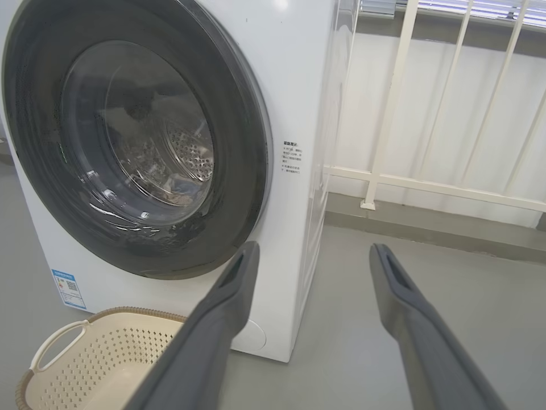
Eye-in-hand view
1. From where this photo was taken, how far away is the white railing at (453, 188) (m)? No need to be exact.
About 1.04 m.
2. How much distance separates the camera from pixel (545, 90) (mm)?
About 858 mm.
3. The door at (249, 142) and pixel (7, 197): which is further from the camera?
Pixel (7, 197).
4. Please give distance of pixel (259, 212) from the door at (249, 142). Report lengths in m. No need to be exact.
About 0.10 m.
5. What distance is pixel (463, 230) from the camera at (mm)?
About 1055 mm.
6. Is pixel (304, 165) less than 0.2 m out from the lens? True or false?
False.
